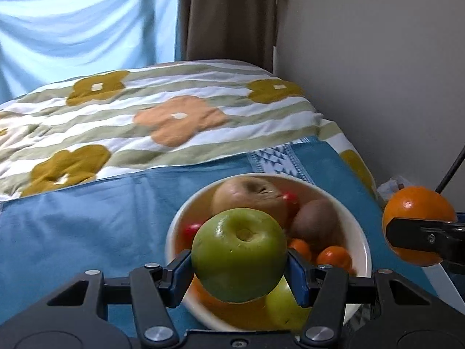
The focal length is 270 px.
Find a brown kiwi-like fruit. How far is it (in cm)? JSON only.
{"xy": [316, 222], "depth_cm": 26.8}
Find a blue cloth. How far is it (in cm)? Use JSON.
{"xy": [101, 19], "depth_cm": 108.6}
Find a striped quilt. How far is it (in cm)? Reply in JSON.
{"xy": [74, 131], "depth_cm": 74.8}
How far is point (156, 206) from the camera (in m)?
0.320
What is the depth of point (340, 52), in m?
0.911
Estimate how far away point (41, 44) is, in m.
1.006
